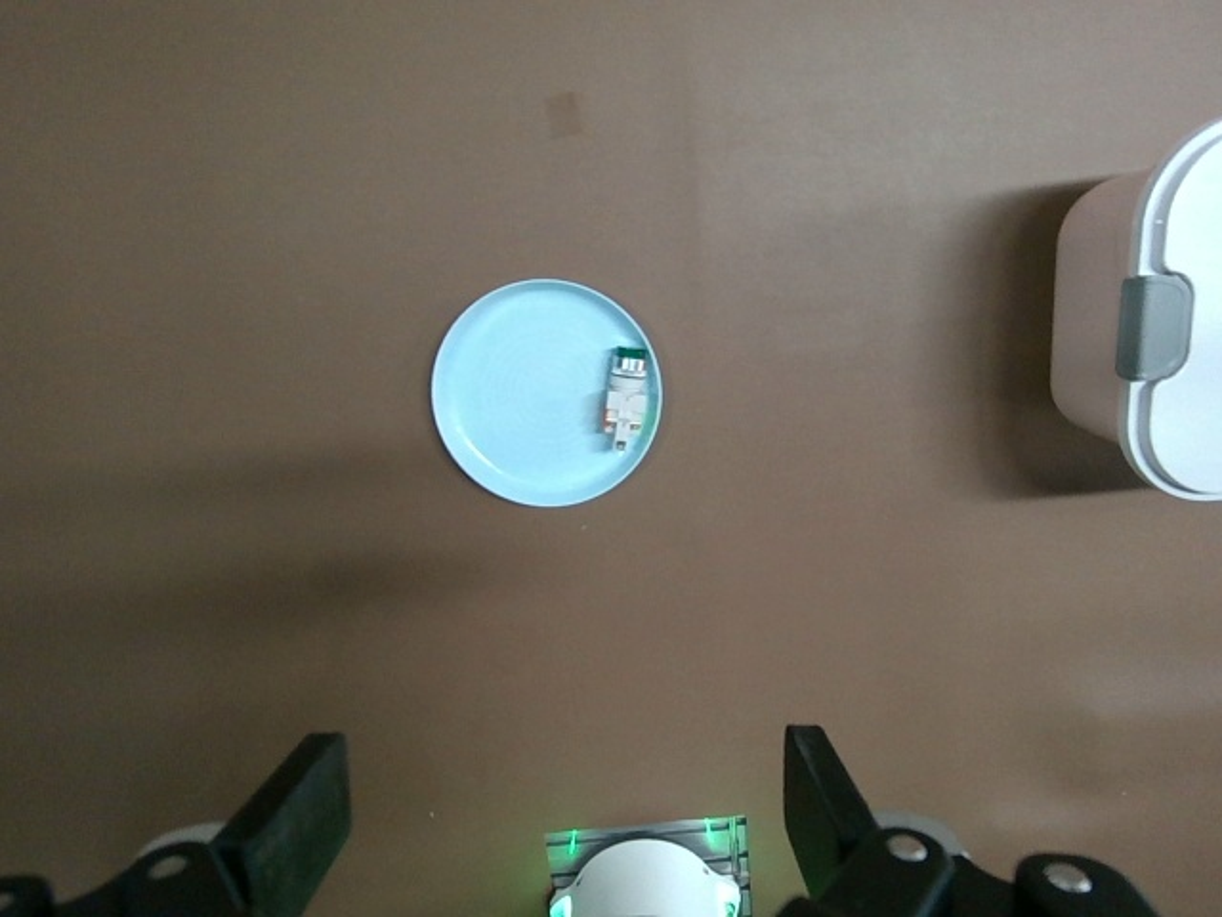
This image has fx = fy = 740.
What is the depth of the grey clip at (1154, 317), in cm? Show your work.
Actual size ≈ 6.2 cm
Edge pixels: (1150, 378), (1158, 276)
Size in the image = √((1158 − 1150)² + (378 − 276)²) = 102 px
Depth = focal length × actual size / size in the image = 740 × 6.2 / 102 = 45.0 cm
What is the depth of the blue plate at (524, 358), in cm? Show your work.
Actual size ≈ 18.6 cm
Edge pixels: (432, 392), (661, 392)
Size in the image = 661 − 432 = 229 px
Depth = focal length × actual size / size in the image = 740 × 18.6 / 229 = 60.1 cm
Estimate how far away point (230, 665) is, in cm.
66.9
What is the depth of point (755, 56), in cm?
55.1
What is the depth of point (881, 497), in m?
0.64
